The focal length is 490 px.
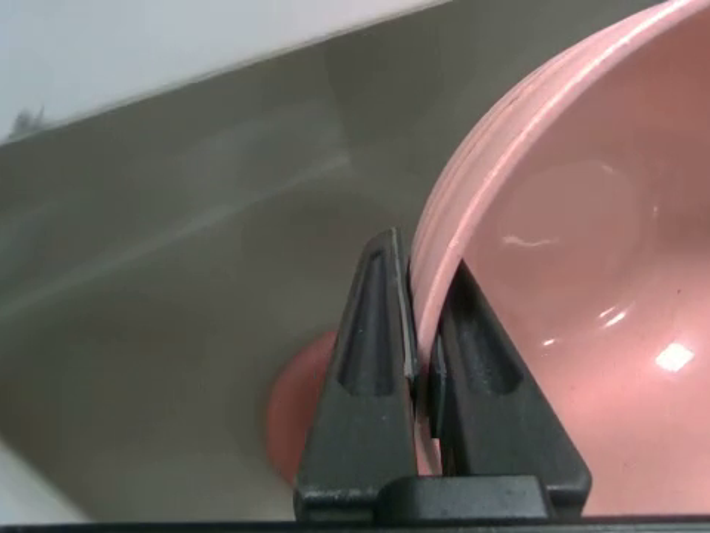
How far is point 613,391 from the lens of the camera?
6.35 inches

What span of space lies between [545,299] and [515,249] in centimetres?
2.3

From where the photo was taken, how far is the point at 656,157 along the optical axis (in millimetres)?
149

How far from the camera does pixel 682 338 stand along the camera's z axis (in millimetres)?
163

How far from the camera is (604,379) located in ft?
0.535

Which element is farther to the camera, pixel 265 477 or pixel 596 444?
pixel 265 477

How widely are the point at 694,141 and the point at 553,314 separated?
6.9cm

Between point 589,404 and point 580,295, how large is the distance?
0.038 metres

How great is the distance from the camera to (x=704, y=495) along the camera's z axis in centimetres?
14.0

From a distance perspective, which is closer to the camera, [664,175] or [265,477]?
[664,175]

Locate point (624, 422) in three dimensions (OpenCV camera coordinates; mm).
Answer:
(90, 52, 156)

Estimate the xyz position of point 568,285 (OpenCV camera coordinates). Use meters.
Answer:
(0.075, 0.007, 0.166)

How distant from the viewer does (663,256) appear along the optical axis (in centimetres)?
16.4

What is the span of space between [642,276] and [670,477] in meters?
0.067

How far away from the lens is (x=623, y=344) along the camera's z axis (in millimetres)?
166

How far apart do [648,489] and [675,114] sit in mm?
115

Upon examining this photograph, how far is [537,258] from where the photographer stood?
16.1 centimetres

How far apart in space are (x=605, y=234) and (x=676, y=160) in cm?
3.1

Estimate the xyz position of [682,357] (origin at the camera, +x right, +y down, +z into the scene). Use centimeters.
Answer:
(11.4, 3.2, 16.1)

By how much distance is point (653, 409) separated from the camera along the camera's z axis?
15.7 centimetres
